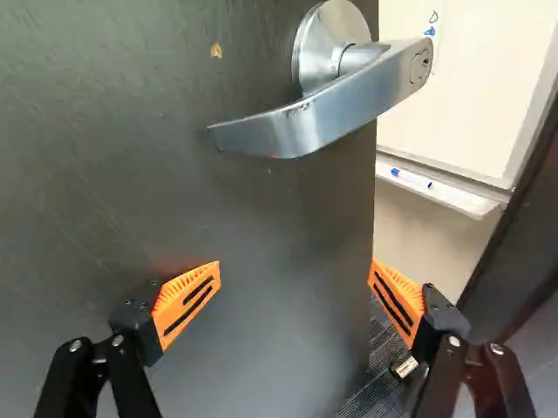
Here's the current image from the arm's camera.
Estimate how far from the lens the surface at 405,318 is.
129 mm
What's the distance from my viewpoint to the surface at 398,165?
633 mm
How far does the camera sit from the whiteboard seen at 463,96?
444 mm
